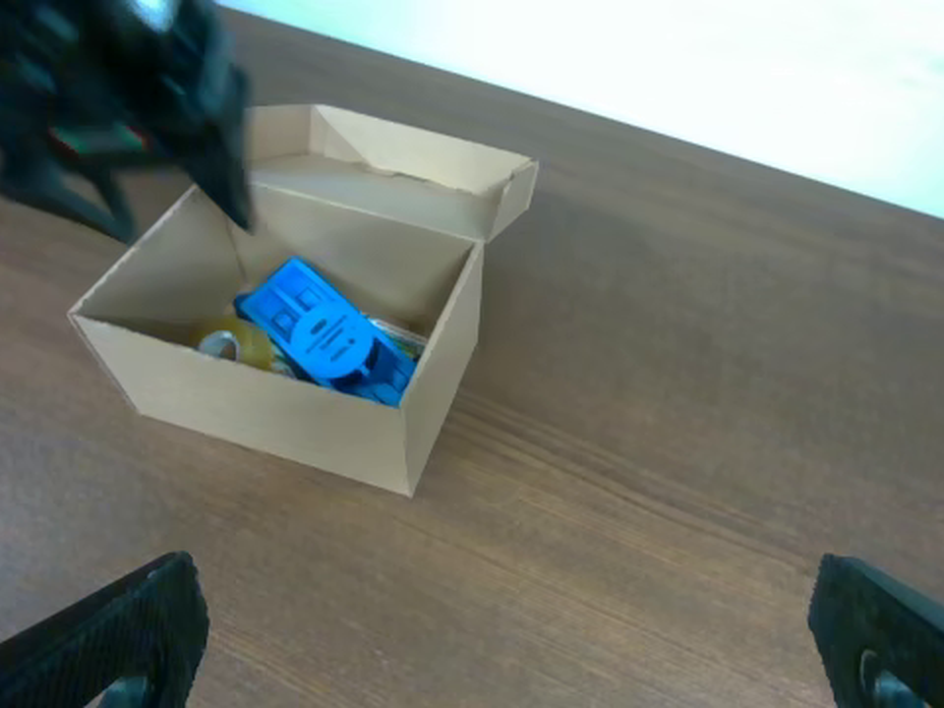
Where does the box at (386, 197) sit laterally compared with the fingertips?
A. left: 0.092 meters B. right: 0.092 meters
A. left: 0.092 meters
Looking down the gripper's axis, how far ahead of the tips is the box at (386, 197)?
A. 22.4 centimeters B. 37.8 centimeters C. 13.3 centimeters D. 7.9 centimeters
B. 37.8 centimeters
